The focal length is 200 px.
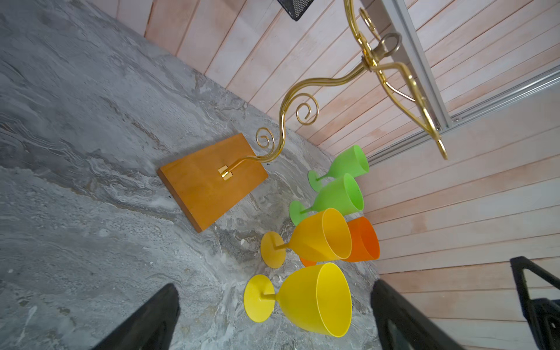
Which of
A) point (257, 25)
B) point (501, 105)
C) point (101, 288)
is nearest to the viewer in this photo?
point (101, 288)

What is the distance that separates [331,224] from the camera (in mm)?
367

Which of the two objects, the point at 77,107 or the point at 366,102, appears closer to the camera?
the point at 77,107

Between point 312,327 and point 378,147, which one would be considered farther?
point 378,147

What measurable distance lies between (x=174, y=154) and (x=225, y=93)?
0.744ft

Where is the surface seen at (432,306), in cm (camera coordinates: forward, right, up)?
(65.3, 52.8, -39.7)

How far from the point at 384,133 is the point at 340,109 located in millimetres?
252

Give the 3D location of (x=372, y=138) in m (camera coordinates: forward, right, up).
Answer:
(0.791, 0.394, 0.152)

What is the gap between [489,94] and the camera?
2.080ft

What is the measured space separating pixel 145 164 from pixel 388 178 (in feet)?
2.867

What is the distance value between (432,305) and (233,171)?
77.9cm

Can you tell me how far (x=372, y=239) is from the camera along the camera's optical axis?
0.428m

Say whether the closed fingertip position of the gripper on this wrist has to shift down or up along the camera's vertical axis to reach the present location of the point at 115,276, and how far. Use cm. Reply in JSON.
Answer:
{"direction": "down", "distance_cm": 6.5}

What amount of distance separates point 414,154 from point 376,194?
0.213 meters

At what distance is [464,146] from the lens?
0.686 m

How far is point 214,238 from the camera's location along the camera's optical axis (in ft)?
1.145

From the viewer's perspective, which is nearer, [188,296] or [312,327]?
[312,327]

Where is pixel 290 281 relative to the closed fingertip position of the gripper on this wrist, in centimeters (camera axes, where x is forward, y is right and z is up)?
(18.6, 2.3, -8.7)

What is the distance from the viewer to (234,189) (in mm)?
393

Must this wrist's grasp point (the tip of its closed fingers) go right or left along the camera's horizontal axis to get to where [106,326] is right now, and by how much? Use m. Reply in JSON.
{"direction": "left", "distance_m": 0.195}

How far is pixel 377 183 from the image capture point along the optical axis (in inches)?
34.18

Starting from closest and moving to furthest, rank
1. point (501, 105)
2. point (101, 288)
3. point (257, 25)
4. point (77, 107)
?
point (101, 288) → point (77, 107) → point (257, 25) → point (501, 105)

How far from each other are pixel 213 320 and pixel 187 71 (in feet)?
1.532

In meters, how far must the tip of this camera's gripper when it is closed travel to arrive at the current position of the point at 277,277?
0.347

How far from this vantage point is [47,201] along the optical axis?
22.9 centimetres

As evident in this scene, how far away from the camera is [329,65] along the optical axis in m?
0.519

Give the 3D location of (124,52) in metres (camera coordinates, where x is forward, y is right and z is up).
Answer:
(0.360, -0.277, 0.219)
